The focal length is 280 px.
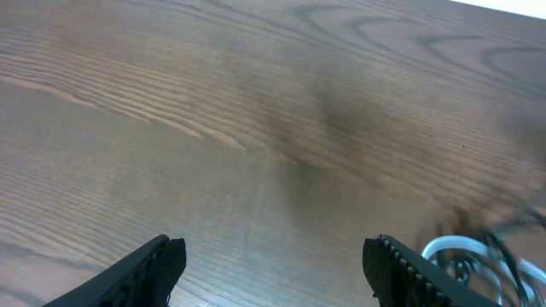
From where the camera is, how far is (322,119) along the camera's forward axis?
0.377 metres

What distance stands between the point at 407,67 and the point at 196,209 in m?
0.356

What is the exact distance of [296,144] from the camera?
365mm

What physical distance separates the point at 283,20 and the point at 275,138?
0.207 meters

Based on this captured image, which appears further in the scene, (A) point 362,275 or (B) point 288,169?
(B) point 288,169

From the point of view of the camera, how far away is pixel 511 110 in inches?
15.00

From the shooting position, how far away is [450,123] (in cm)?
37.5

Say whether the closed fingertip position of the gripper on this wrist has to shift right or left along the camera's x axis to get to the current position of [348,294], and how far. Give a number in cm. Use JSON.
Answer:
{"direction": "right", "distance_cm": 8.1}

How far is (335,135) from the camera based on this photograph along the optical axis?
1.210ft

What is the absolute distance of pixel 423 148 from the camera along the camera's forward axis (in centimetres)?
36.2

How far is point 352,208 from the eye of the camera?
335mm

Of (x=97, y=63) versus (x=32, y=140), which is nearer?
(x=32, y=140)

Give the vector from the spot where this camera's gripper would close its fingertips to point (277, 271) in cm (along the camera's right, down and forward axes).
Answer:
(0.4, 9.9, 21.6)

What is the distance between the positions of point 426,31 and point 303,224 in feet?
1.176

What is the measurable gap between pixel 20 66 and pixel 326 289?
20.95 inches

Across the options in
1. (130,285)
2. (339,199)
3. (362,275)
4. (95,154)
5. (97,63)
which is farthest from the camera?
(97,63)

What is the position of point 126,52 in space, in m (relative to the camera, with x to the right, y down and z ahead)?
(-0.227, -0.155, 0.420)

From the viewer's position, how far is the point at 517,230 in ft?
1.064

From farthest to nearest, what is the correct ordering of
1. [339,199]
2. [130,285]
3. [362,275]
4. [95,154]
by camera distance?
[95,154] > [339,199] > [362,275] > [130,285]

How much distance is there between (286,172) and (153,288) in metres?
0.274

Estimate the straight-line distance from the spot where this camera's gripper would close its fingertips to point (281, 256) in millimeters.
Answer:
237

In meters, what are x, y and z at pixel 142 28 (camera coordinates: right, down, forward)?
(-0.210, -0.199, 0.437)

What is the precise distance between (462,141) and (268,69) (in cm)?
28.4

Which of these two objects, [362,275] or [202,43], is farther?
[202,43]

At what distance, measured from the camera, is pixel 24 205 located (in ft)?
1.111

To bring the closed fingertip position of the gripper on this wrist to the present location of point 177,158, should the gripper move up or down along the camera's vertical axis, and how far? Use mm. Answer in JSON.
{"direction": "up", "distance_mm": 28}

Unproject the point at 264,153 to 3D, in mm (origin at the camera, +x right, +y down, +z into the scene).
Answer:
(-14, 0, 360)
